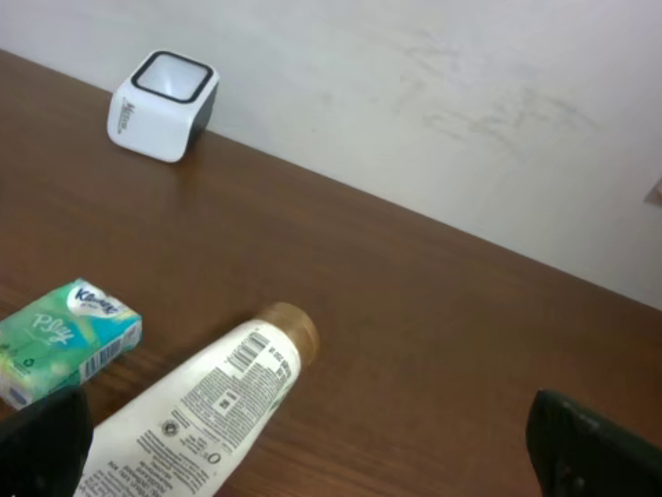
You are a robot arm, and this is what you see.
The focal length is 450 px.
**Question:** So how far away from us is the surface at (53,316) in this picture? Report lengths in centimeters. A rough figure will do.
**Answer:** About 24 cm.

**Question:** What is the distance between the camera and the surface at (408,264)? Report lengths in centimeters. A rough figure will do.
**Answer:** Close to 50 cm.

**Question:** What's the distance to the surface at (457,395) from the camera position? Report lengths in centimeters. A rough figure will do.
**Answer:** 35 cm.

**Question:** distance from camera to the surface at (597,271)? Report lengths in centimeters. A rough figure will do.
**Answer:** Around 63 cm.

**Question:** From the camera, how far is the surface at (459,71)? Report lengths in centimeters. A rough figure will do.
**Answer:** I'd say 53 cm.

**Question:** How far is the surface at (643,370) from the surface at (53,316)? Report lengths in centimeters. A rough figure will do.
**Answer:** My estimate is 55 cm.

